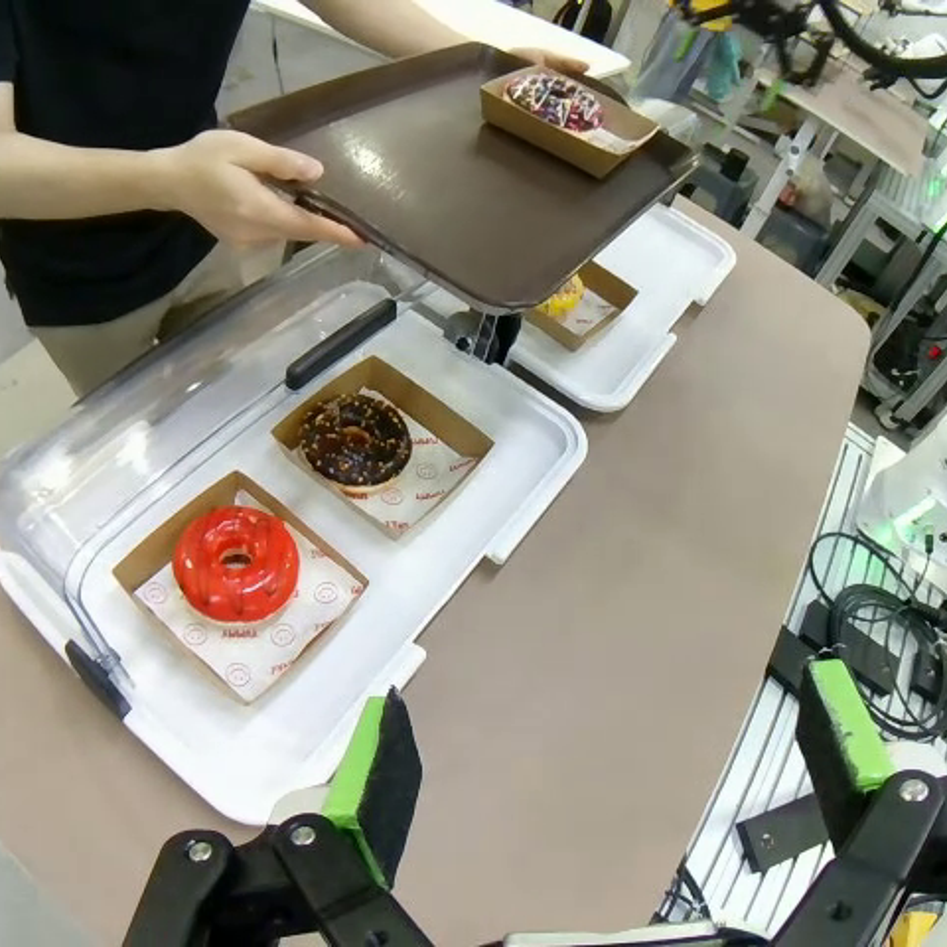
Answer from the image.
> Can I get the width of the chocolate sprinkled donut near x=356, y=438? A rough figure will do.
Best guess: 0.09 meters.
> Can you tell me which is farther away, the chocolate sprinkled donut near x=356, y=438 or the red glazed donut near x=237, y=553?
The chocolate sprinkled donut is the more distant one.
